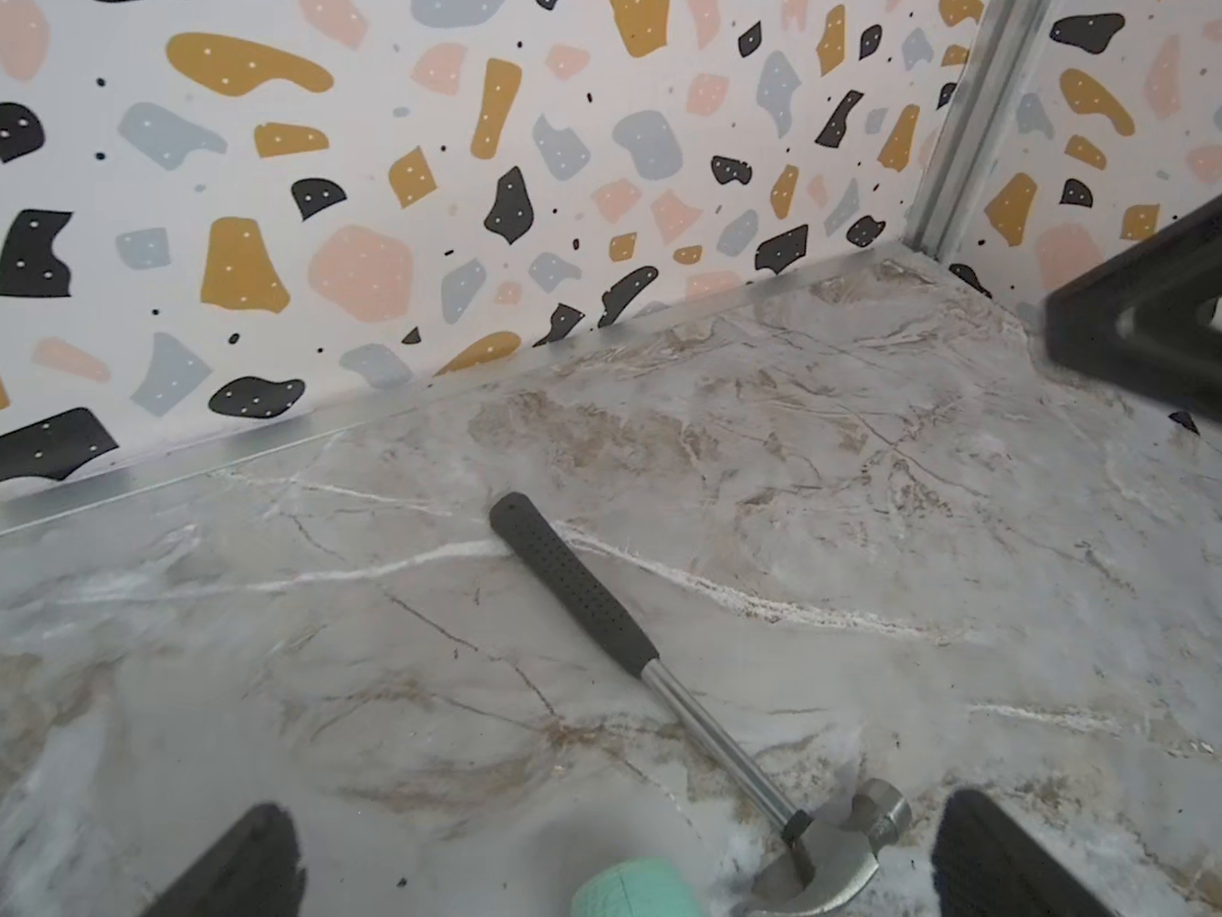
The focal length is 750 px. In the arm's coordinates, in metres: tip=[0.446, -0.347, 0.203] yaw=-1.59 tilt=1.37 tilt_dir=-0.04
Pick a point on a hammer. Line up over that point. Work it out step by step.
Hammer: pixel (830, 845)
Spot straight below the gripper: below the picture
Offset right in the picture ≈ 0.099 m
Offset up in the picture ≈ 0.080 m
Picture right, in the arm's axes = (cos(yaw), sin(yaw)) = (cos(-1.59), sin(-1.59)) = (-0.019, -1.000)
Picture up, in the arm's axes = (-sin(yaw), cos(yaw)) = (1.000, -0.019)
Move = offset right * picture right + offset up * picture up = 0.099 * (-0.019, -1.000) + 0.080 * (1.000, -0.019) = (0.078, -0.101) m
Target = tip + move = (0.446, -0.347) + (0.078, -0.101) = (0.524, -0.448) m
Distance to move = sqrt(0.078^2 + (-0.101)^2) = 0.128 m
Lined up before the move (within 0.02 m)? 0.128 >= 0.02, so no
